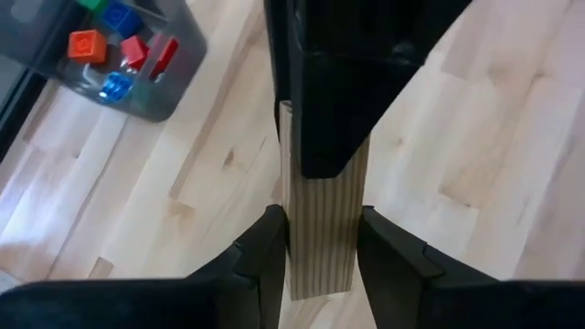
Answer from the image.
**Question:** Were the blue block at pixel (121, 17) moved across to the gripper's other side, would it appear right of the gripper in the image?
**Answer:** yes

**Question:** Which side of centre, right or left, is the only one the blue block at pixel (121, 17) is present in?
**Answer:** left

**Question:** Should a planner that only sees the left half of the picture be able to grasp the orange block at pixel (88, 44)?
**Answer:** yes

